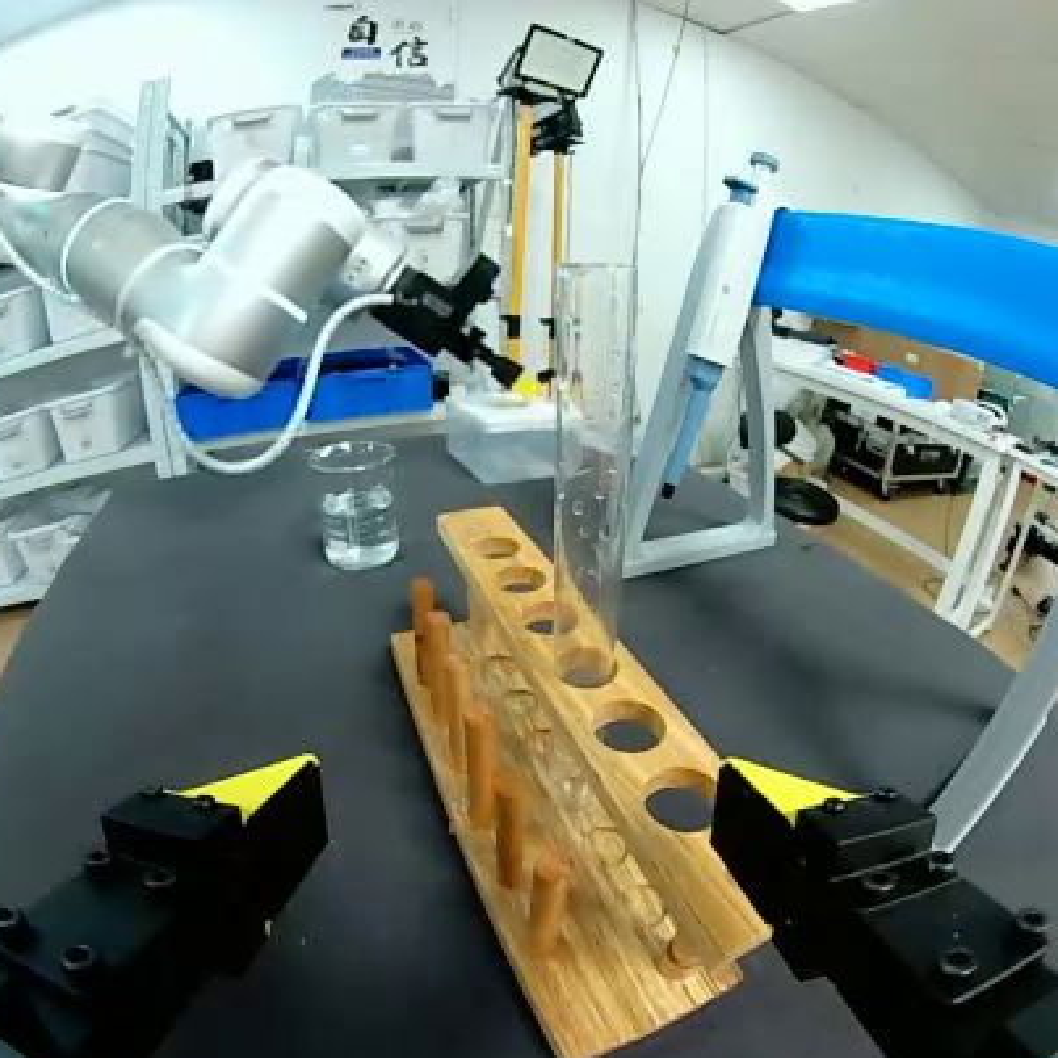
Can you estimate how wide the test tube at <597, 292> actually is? Roughly 1.8 cm.
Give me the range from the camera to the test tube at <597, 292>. Roughly 11.3 cm.
